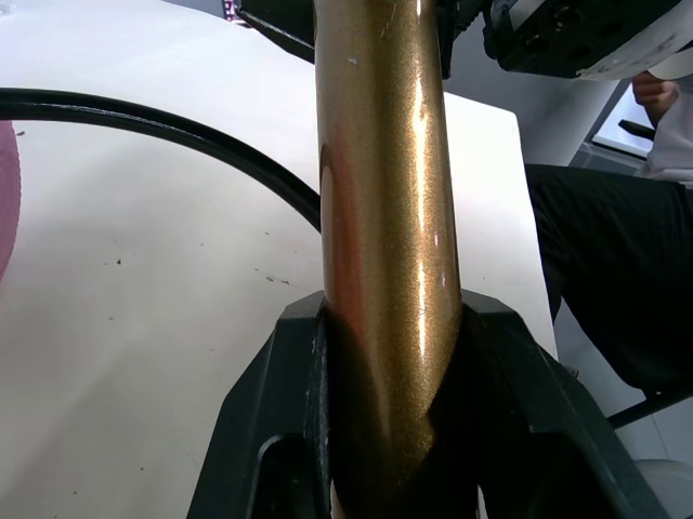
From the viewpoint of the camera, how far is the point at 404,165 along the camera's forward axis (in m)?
0.075

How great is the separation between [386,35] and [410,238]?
0.037 metres

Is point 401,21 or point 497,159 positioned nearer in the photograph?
point 401,21

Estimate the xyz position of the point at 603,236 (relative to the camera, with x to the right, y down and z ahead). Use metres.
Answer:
(0.411, -0.039, 0.681)

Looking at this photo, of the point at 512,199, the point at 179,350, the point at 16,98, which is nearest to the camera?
the point at 16,98

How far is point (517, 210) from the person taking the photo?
34.4 cm

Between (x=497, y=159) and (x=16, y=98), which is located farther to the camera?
(x=497, y=159)

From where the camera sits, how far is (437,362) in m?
0.070

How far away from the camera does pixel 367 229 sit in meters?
0.075

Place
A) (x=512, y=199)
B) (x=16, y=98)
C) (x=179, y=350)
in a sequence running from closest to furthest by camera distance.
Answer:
(x=16, y=98) → (x=179, y=350) → (x=512, y=199)

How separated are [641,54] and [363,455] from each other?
0.155m

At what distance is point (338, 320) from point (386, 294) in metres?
0.010

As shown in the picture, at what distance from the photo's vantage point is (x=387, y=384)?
0.069m

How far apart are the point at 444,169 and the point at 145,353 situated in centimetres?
15.3

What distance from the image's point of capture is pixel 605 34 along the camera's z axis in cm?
12.2

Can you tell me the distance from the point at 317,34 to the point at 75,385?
0.157m

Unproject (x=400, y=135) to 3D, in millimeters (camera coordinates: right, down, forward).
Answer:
(9, -22, 76)

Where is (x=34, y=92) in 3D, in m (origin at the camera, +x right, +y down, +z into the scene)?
(-0.088, -0.047, 0.118)

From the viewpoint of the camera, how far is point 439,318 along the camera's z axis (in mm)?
72

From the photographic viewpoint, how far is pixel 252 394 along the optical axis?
0.201ft

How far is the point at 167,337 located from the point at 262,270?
0.204 ft

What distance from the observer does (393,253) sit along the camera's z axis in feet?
0.239

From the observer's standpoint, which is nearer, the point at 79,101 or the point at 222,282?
the point at 79,101
